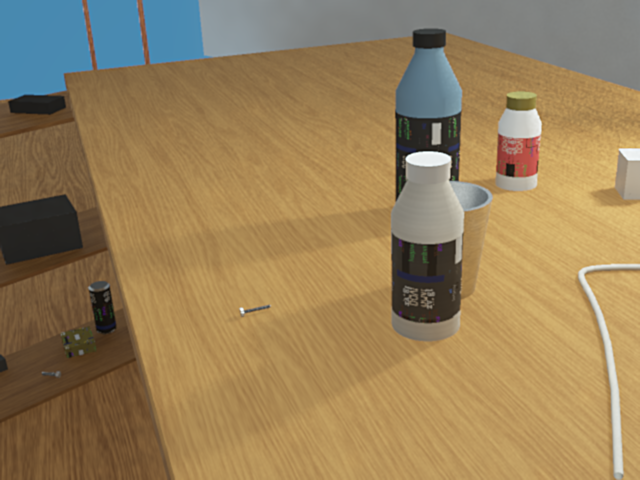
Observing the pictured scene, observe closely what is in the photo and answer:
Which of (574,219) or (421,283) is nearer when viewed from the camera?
(421,283)

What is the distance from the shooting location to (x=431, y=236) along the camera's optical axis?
0.534 m

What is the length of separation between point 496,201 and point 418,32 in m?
0.201

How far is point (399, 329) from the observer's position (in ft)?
1.891

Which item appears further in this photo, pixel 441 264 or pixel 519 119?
pixel 519 119

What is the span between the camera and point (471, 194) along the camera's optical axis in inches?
24.86

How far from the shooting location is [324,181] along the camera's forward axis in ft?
2.910

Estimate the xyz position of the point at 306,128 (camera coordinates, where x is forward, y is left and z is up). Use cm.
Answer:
(108.7, 1.9, 15.4)

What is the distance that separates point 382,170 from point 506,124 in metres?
0.160

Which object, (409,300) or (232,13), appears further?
(232,13)

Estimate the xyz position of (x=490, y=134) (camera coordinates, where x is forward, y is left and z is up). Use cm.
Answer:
(102.6, -22.2, 13.7)

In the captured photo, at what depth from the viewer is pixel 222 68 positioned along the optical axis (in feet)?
4.862

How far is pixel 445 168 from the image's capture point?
0.529 m

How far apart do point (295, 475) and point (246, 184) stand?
19.32 inches

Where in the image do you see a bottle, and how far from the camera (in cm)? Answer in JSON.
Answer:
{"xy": [426, 251], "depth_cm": 53.9}

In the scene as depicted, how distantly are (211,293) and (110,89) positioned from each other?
2.681ft

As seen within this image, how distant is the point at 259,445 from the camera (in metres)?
0.469

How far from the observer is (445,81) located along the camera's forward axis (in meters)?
0.711
